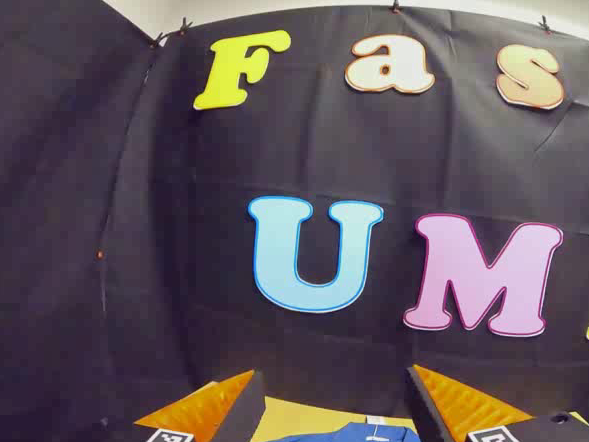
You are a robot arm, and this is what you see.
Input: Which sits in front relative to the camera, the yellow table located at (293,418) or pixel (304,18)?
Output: yellow table located at (293,418)
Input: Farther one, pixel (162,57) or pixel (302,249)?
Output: pixel (162,57)
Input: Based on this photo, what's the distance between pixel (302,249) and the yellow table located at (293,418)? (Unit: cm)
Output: 49.6
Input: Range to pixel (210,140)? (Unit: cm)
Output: 86.9
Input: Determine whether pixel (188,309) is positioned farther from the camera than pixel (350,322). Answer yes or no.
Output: Yes.
